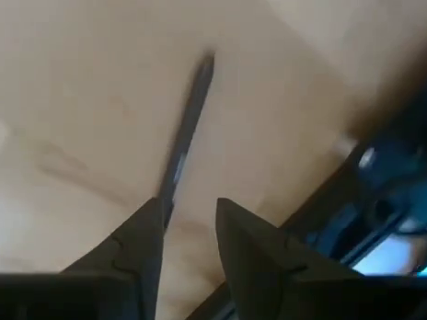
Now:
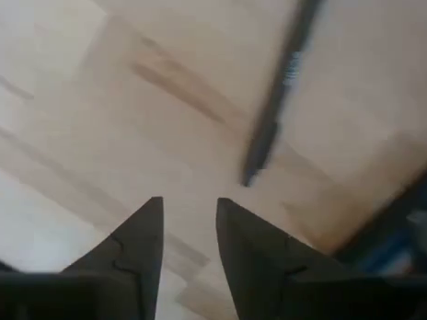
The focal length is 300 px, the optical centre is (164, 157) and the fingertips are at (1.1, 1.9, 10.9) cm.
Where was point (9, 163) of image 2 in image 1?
out of view
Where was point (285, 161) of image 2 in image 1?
[181, 224]
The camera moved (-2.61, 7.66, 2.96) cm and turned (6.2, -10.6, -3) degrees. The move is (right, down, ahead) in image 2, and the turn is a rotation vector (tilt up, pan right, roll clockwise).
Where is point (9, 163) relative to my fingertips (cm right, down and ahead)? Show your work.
In image 1: out of view, so can't triangulate
Estimated depth ≈ 19.5 cm
Right of the camera = (x - centre x) * depth / focal length = (9 - 164) * 19.5 / 300 = -10.1 cm
Down from the camera = (y - centre y) * depth / focal length = (163 - 157) * 19.5 / 300 = 0.4 cm
Offset = (right, down, depth) - fingertips = (-10.1, 0.4, 19.5) - (1.1, 1.9, 10.9) = (-11.2, -1.5, 8.6) cm
Between the fingers? no
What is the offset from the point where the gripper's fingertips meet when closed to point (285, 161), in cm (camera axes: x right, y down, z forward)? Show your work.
In image 1: (181, 224)
Lens distortion: small
Without the rotation = (181, 224) rotated by (-6.2, 10.6, 3) degrees = (235, 264)
Parallax in y = 264 - 161 = 103 px
Pixels from centre = 264 - 157 = 107 px
Depth = (focal length * move down - pixels from centre * move ahead) / parallax = (300 * 7.66 - 107 * 2.96) / 103 = (2298 - 316.72) / 103 = 1981.28 / 103 = 19.2 cm
Right of the camera = (x - centre x) * depth / focal length = (285 - 164) * 19.2 / 300 = 7.7 cm
Down from the camera = (y - centre y) * depth / focal length = (161 - 157) * 19.2 / 300 = 0.3 cm
Offset = (right, down, depth) - fingertips = (7.7, 0.3, 19.2) - (1.1, 1.9, 10.9) = (6.6, -1.6, 8.3) cm
Between the fingers? no
